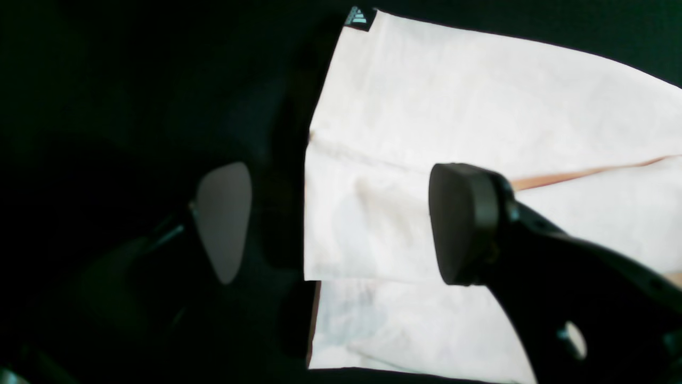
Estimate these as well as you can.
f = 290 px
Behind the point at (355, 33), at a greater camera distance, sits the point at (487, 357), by 26 millimetres.
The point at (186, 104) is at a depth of 182 millimetres.
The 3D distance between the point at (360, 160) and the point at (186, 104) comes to 116 millimetres.
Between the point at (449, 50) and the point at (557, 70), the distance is 71 millimetres.
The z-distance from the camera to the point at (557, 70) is 181 millimetres.
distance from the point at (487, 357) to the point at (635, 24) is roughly 238 millimetres
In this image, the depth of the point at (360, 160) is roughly 179 millimetres.
